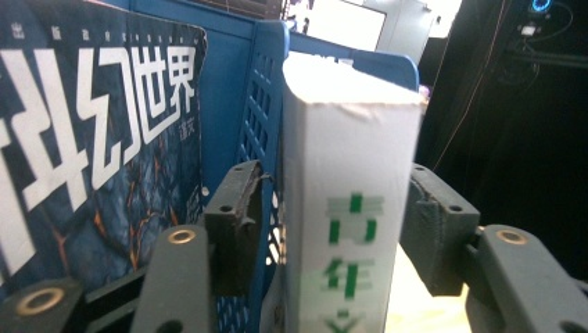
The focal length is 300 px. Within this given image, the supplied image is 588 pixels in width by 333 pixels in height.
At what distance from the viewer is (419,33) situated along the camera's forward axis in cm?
434.5

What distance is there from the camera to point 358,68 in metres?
0.23

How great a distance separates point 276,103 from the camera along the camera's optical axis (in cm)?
15.7

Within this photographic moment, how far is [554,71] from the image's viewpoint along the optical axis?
123.9 centimetres

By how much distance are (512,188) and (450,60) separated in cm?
66.6

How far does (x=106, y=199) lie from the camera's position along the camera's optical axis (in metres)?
0.10

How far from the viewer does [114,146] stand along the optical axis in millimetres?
102

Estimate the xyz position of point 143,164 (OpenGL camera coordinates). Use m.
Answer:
(-0.065, 0.001, -0.129)

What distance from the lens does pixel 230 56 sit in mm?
216

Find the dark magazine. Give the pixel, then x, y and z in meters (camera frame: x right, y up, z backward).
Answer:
[104,139], at (-0.061, 0.009, -0.096)

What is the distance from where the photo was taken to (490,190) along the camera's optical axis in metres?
1.50

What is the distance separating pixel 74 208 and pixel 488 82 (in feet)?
5.35

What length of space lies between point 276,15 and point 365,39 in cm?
54.9

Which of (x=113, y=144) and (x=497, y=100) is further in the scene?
(x=497, y=100)

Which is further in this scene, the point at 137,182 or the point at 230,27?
the point at 230,27

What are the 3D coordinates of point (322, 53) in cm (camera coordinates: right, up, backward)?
(2.3, 8.9, -23.8)

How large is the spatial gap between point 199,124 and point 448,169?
1.54 m

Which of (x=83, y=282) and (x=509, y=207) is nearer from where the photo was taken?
(x=83, y=282)
